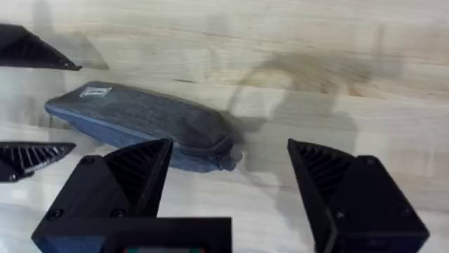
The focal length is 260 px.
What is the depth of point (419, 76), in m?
0.311
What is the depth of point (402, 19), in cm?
30.6
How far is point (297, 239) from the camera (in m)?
0.360
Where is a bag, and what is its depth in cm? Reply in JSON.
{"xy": [144, 126], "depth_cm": 29.4}
